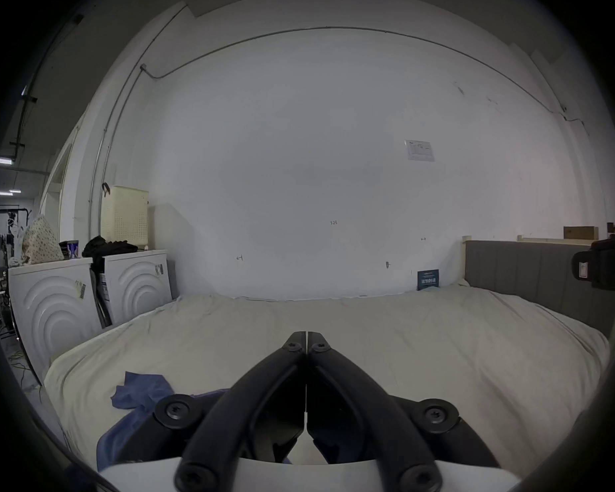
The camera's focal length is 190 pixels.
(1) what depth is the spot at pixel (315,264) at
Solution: 119.2 centimeters
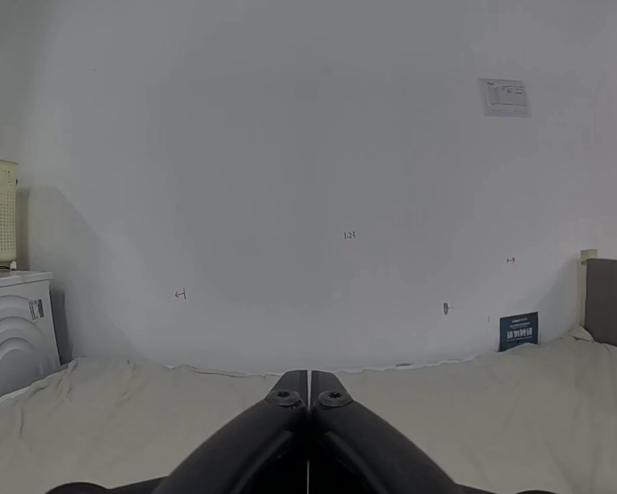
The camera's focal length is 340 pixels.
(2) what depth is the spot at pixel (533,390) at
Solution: 73.1 centimeters
